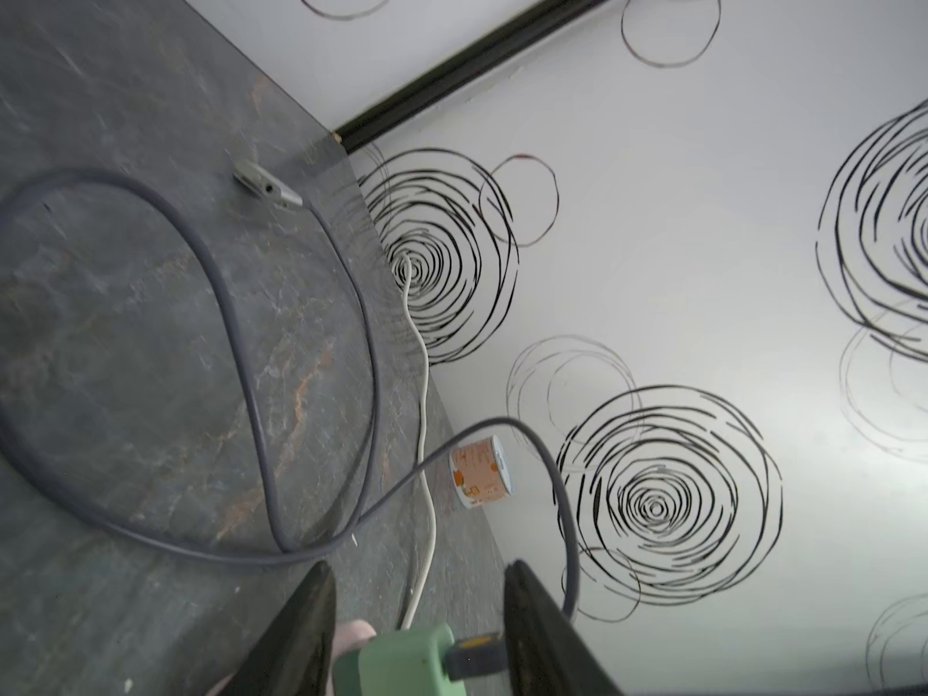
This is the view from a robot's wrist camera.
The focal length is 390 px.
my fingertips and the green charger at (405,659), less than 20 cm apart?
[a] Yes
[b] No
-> [a] Yes
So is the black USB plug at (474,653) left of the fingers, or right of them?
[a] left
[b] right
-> [b] right
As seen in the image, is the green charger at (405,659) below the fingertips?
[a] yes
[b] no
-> [a] yes
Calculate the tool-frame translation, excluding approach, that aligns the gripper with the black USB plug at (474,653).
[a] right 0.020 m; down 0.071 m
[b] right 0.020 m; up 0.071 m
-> [a] right 0.020 m; down 0.071 m
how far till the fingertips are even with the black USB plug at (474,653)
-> 0.020 m
